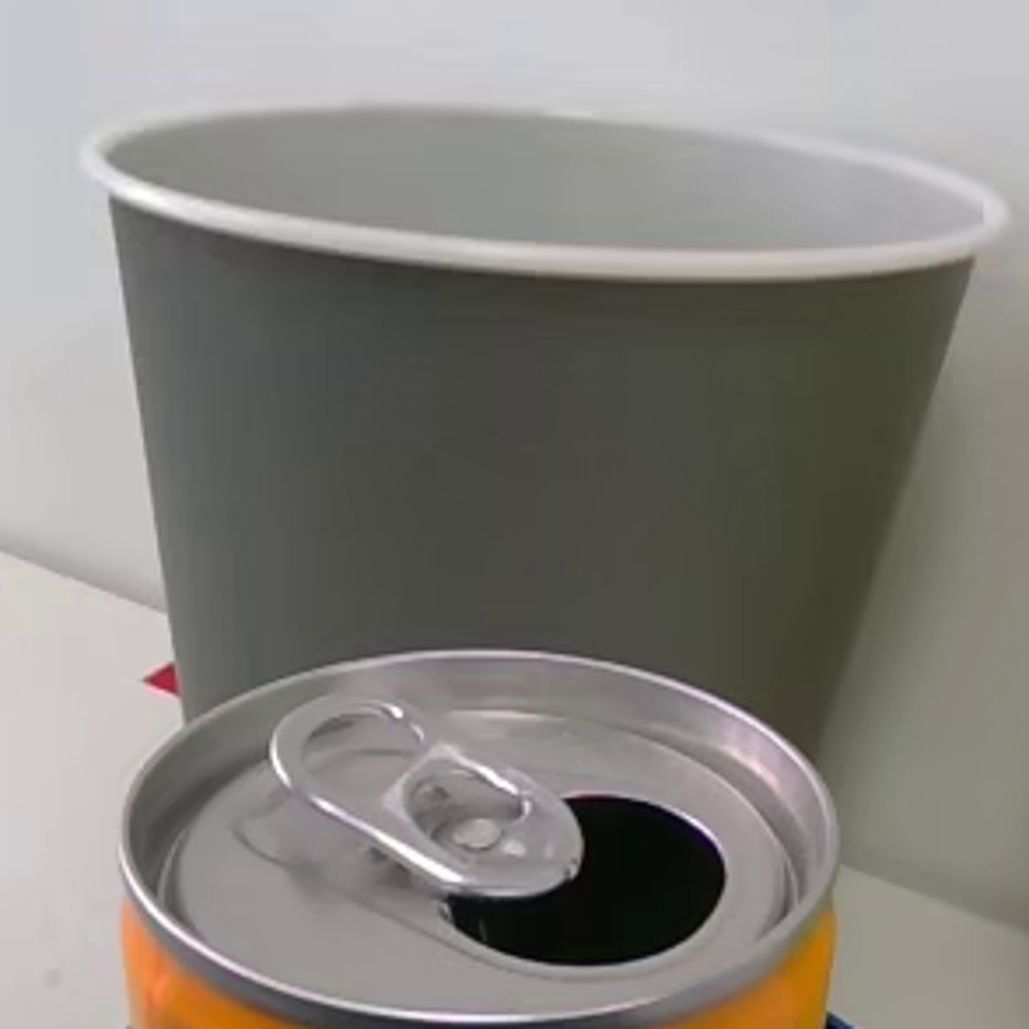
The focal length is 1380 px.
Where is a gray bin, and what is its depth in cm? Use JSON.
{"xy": [705, 411], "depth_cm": 25.5}
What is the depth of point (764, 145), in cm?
37.8
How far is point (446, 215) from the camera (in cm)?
40.1
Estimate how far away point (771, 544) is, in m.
0.28
